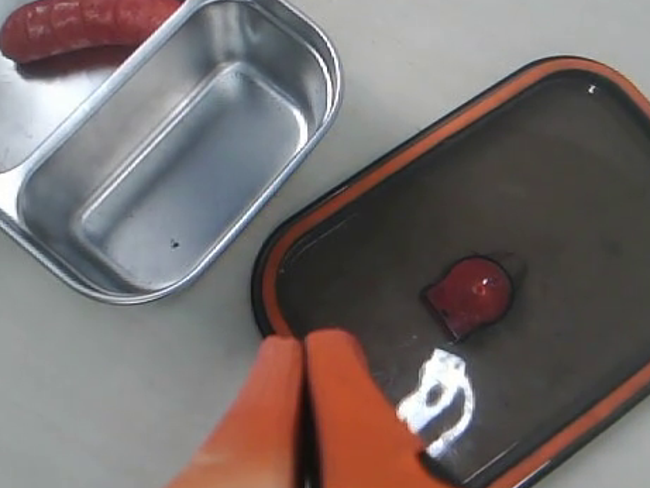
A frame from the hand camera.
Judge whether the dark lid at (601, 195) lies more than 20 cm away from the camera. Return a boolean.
True
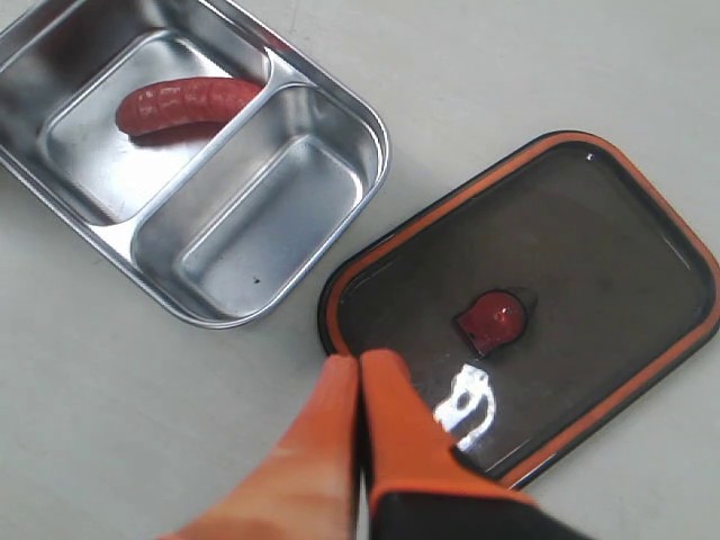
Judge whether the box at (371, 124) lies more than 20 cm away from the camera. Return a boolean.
True
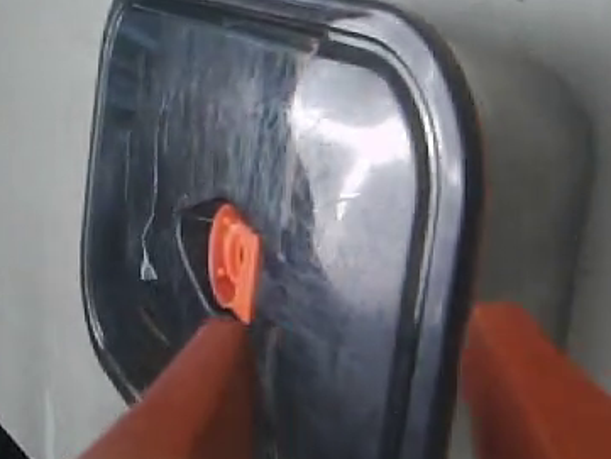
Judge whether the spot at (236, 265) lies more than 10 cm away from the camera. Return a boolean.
True
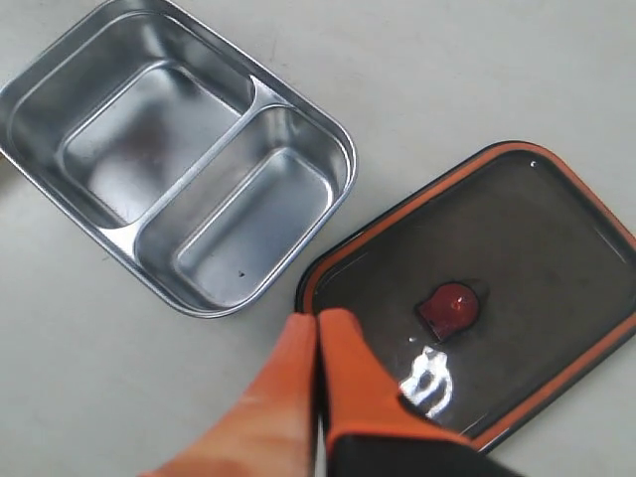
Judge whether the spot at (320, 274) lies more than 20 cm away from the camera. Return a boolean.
True
